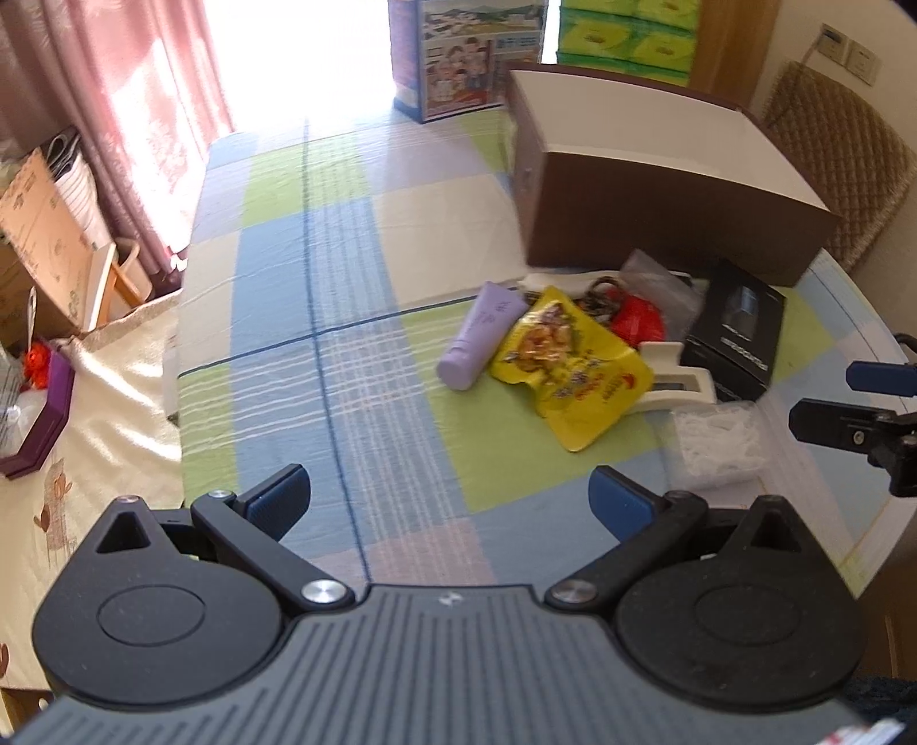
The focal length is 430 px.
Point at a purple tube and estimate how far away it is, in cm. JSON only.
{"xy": [481, 334], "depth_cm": 31.4}
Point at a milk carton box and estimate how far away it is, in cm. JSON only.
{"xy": [459, 58], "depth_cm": 47.2}
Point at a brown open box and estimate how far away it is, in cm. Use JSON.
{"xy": [659, 224], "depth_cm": 32.5}
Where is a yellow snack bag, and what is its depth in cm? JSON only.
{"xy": [568, 367], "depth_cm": 28.4}
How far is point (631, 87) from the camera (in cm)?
42.2
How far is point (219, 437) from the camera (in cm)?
28.6
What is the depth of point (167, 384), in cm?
39.5
